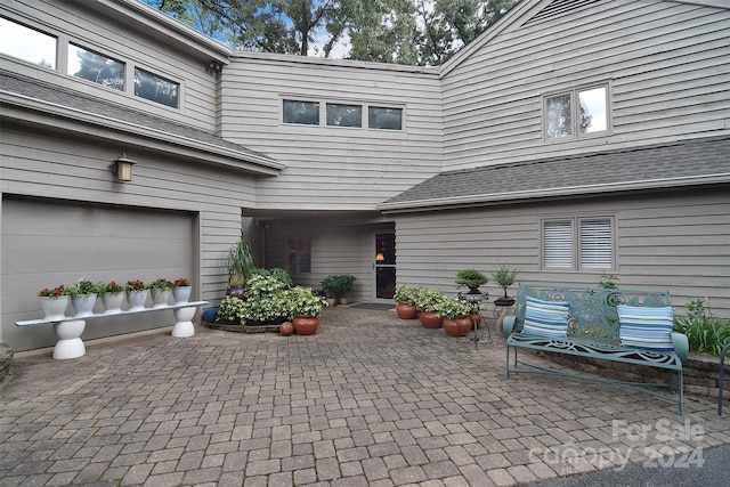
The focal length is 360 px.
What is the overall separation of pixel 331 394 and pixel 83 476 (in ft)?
6.30

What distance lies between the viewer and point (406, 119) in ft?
30.0

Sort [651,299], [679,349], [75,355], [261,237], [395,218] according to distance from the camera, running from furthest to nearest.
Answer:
[261,237] > [395,218] > [75,355] > [651,299] > [679,349]

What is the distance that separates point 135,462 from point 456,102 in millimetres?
9334

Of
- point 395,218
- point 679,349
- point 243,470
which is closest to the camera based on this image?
point 243,470

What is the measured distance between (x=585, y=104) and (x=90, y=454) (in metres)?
9.37

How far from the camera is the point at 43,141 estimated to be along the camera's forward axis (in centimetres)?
479

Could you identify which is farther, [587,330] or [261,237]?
[261,237]

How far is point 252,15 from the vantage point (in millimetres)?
14789

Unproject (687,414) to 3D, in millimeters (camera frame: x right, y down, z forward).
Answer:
(2796, 1484, 3084)

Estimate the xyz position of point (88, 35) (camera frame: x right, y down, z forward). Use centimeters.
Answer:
(-476, -357, 611)

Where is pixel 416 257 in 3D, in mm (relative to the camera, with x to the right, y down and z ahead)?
(1238, 326, 8477)

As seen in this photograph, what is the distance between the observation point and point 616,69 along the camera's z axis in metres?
7.13

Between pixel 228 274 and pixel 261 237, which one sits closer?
pixel 228 274

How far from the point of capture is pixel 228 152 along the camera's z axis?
6824mm

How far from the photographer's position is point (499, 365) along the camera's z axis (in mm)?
4434

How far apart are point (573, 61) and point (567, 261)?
4.38m

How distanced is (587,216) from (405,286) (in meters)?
3.68

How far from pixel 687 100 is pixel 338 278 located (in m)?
8.25

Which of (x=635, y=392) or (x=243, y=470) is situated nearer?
(x=243, y=470)

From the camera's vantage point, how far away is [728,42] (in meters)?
6.27

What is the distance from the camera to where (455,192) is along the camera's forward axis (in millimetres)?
7832

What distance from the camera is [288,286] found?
278 inches
